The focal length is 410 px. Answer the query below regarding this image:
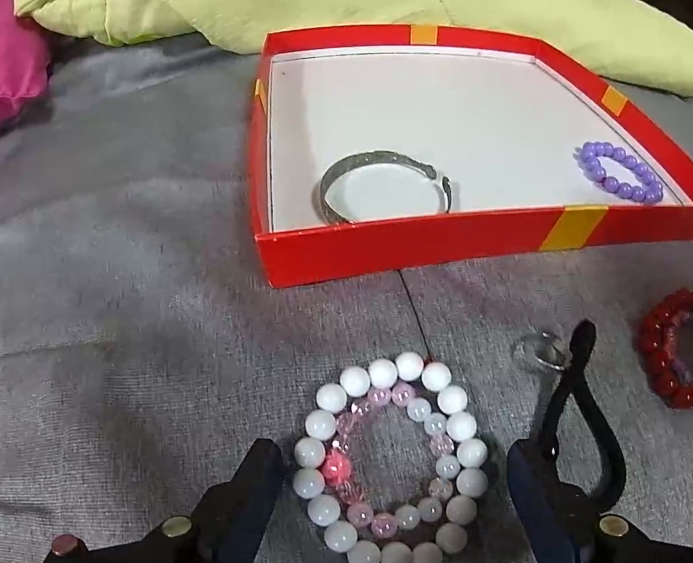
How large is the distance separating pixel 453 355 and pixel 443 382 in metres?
0.013

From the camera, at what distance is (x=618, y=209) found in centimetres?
15.3

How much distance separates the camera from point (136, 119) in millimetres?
285

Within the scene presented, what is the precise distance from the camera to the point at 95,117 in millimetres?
314

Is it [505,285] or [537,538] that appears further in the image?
[505,285]

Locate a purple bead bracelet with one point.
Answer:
(620, 171)

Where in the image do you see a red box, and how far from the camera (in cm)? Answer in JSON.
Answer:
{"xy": [477, 246], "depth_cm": 16.4}

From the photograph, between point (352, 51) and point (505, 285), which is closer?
point (505, 285)

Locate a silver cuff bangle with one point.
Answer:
(386,187)

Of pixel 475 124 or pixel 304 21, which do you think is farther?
pixel 304 21

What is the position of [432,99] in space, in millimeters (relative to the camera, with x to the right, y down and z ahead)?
(56, -129, 262)

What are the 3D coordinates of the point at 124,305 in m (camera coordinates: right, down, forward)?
(-0.097, 0.007, 0.160)

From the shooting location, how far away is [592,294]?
6.15 inches

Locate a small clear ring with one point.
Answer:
[537,351]

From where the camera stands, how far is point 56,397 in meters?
0.131

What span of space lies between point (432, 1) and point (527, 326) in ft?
1.135

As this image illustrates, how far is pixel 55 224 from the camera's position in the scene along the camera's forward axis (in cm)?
20.1

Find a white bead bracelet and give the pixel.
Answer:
(392,458)

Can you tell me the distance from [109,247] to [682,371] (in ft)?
0.907

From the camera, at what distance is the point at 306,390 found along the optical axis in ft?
0.439

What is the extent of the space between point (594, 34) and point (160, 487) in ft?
1.708

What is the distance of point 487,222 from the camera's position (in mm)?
153

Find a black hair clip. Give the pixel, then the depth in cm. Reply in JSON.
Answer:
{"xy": [581, 415], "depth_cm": 12.3}
